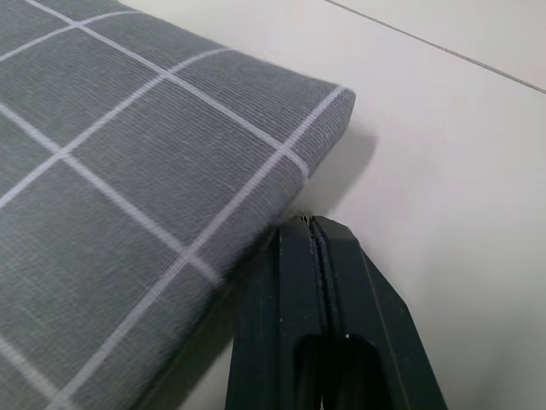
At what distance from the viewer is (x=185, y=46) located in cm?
10.8

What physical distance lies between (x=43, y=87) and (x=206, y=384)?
9.2 centimetres

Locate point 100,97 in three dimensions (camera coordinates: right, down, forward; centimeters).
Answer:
(-4.8, -3.0, 9.7)

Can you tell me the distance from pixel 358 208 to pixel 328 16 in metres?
0.117

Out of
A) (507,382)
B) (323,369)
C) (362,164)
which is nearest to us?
(323,369)

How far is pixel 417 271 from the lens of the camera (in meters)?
0.100

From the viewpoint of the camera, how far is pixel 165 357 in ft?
0.234

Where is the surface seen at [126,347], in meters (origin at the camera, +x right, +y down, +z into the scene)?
(-0.028, 0.028, 0.067)

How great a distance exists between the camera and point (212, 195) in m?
0.082

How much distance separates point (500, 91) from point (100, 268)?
0.166 metres

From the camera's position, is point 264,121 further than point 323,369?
Yes

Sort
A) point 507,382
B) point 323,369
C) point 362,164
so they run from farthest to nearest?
1. point 362,164
2. point 507,382
3. point 323,369

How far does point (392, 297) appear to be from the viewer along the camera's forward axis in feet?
0.214

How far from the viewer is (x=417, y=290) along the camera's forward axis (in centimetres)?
9.7

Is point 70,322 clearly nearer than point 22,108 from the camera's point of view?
Yes

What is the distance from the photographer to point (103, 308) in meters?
0.070

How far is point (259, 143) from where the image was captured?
8.9 centimetres

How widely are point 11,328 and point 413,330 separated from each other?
0.077 metres

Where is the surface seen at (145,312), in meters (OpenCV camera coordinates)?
(-0.025, 0.021, 0.070)

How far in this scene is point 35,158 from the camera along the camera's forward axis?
88mm

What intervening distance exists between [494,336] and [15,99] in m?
0.144

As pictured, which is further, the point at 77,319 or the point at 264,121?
the point at 264,121
